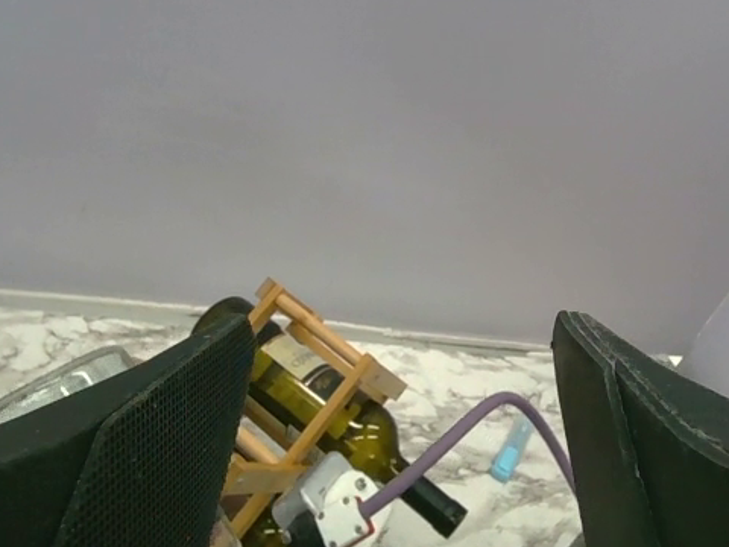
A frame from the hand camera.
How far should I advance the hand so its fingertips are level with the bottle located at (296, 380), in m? 0.196
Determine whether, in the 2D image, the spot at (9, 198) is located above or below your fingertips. above
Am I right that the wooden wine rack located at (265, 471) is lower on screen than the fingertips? yes
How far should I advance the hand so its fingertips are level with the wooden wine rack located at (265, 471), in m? 0.090
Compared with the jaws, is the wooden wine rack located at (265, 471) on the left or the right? left
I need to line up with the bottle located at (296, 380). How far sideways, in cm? 11.1 left
